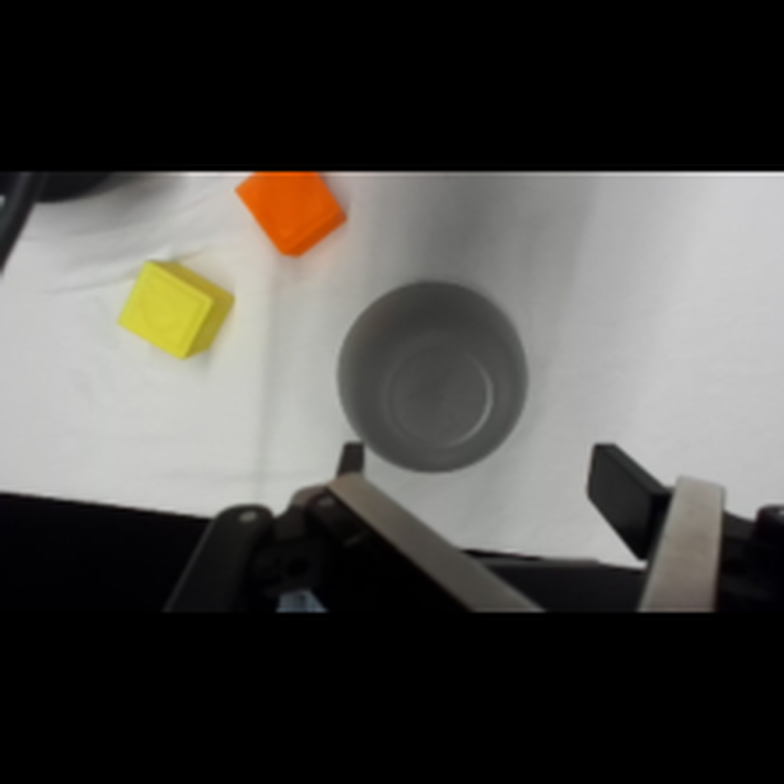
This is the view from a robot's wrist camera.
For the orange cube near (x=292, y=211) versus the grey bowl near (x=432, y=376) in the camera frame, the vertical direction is up.
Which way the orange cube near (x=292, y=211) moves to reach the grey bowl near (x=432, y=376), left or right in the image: right.
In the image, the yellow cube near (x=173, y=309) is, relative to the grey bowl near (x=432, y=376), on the left.
